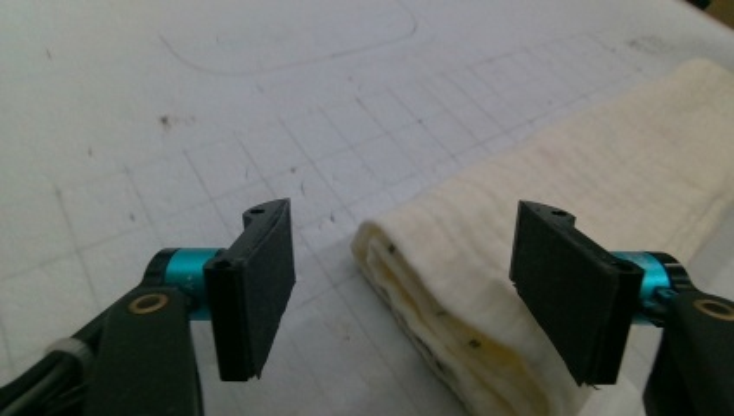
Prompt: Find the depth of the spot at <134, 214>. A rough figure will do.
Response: ~5 in.

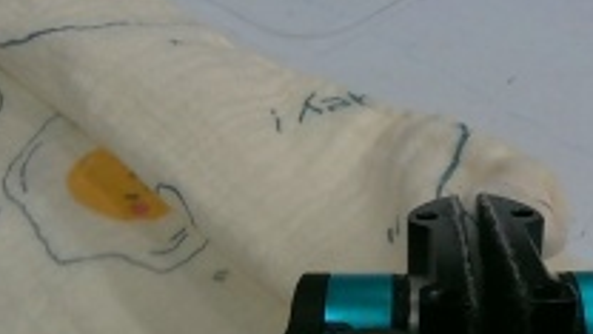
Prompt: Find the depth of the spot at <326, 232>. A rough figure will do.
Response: ~5 in.

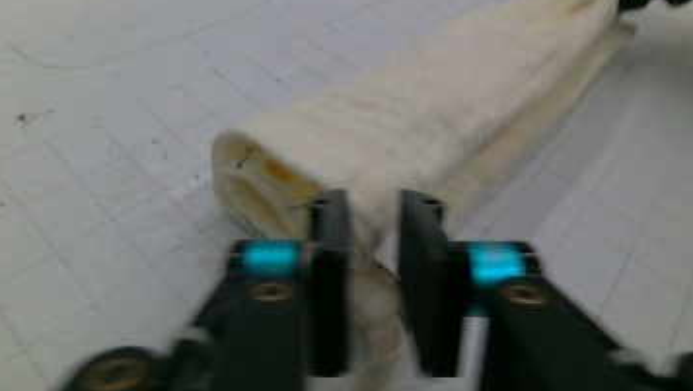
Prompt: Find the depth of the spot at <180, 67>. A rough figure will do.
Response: ~8 in.

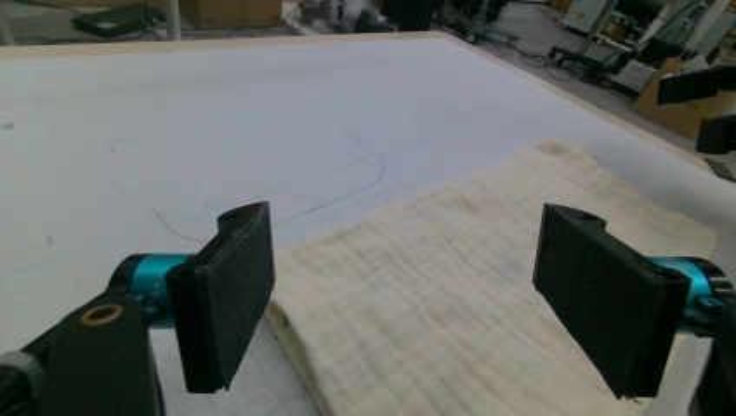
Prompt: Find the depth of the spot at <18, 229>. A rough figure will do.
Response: ~7 in.

